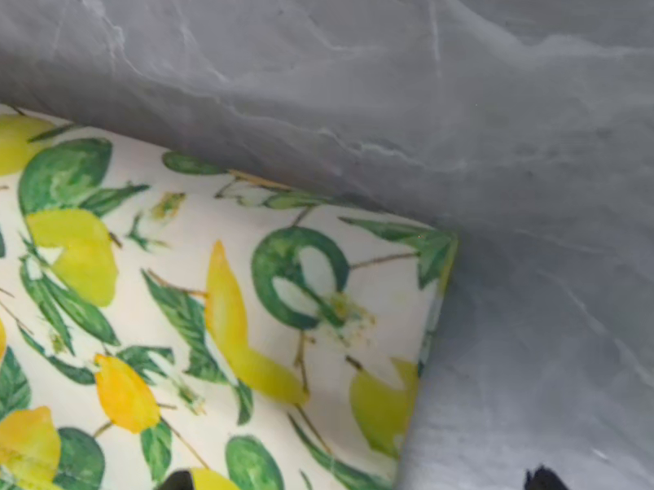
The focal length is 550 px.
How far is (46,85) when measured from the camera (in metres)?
0.158

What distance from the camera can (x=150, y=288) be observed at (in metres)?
0.124

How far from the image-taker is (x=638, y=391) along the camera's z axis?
0.116 metres

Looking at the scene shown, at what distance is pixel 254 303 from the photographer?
113mm

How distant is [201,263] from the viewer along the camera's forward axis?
11.6 cm

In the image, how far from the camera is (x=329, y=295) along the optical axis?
0.348ft

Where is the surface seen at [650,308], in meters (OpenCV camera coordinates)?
(0.068, 0.012, 0.113)

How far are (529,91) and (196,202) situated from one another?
75 mm

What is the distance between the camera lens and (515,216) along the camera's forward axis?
119 mm

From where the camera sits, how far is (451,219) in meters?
0.124

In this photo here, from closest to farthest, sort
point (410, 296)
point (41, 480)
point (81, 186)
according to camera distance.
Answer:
point (410, 296) < point (81, 186) < point (41, 480)

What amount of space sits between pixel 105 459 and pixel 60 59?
10.4 centimetres

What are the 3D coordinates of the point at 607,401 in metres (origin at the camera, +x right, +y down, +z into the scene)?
(0.061, 0.031, 0.119)

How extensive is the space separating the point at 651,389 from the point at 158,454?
121 mm

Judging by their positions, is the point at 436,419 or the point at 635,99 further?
the point at 436,419

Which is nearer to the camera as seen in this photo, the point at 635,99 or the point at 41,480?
the point at 635,99

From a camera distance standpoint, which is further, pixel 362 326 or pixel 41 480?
pixel 41 480

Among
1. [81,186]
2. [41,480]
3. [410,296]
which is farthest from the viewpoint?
[41,480]

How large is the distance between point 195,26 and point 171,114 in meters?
0.022

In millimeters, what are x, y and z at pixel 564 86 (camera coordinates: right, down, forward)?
(51, -32, 112)

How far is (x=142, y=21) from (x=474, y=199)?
0.317 ft

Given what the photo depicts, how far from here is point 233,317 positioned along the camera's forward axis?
116 millimetres

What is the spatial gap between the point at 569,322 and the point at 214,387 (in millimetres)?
80
